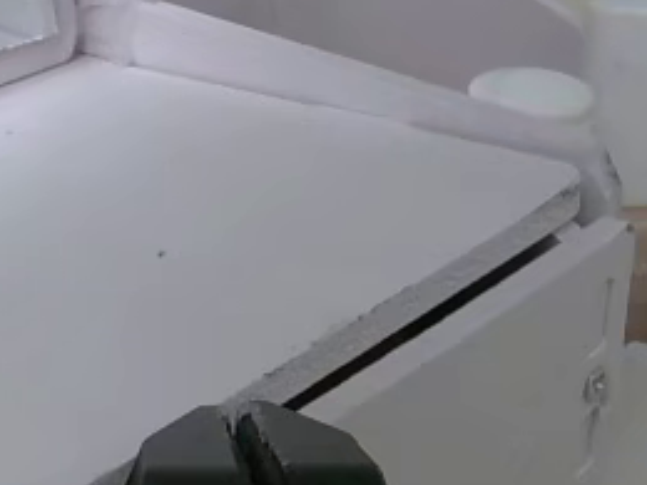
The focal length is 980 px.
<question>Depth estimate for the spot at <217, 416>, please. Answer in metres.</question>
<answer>Roughly 0.100 m from the viewpoint.</answer>
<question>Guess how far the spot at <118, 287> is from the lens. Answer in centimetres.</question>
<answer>Roughly 13.2 cm.</answer>
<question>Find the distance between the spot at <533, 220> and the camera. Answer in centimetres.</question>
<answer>About 14.3 cm from the camera.</answer>
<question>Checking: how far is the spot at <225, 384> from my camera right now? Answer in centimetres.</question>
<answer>Looks like 10.9 cm.</answer>
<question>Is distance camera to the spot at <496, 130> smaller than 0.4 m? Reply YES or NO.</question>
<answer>YES</answer>
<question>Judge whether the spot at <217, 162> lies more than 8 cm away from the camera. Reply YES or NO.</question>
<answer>YES</answer>
